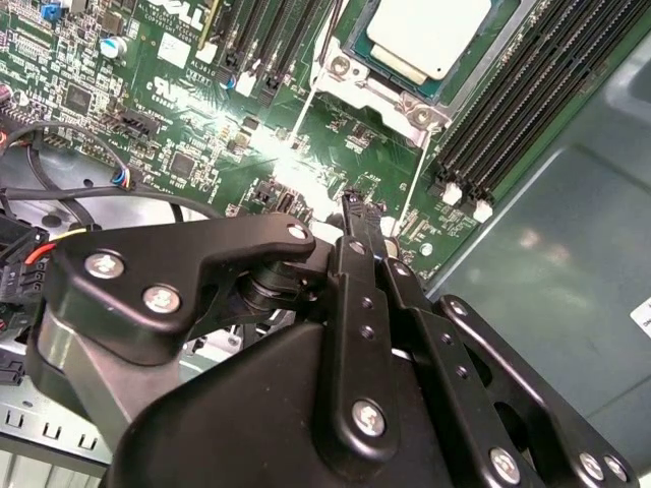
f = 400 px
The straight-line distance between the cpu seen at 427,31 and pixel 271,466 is 178 mm.
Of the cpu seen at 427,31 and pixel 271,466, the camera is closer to pixel 271,466.
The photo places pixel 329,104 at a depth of 200 mm.
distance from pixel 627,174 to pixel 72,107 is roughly 256 mm
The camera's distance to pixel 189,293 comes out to 76 mm.
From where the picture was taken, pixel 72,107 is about 203 mm away.
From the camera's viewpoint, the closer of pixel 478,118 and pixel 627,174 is pixel 627,174.
